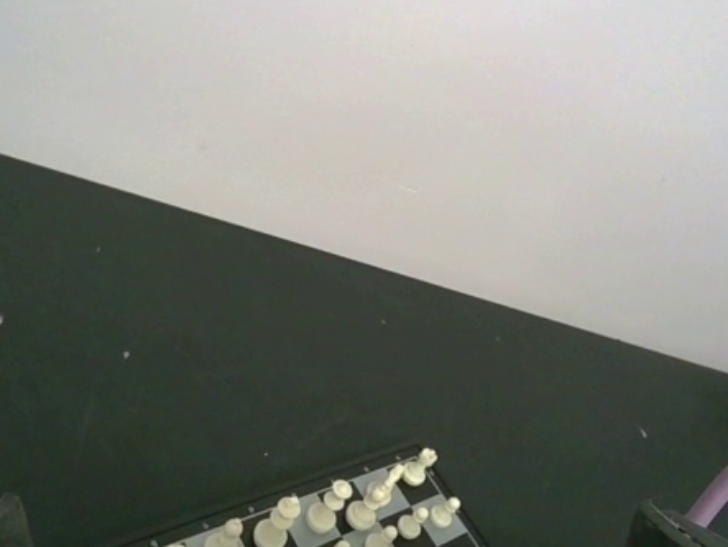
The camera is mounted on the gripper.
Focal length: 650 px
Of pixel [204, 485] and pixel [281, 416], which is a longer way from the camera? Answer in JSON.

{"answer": "pixel [281, 416]"}

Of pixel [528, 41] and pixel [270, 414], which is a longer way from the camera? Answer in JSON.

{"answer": "pixel [528, 41]"}

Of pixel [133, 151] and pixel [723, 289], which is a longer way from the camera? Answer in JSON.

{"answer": "pixel [723, 289]"}

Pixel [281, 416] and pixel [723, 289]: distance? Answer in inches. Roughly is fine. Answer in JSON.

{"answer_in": 24}

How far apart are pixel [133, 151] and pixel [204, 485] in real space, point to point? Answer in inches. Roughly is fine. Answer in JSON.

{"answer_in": 13}

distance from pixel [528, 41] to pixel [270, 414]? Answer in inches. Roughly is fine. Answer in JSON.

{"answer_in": 15}

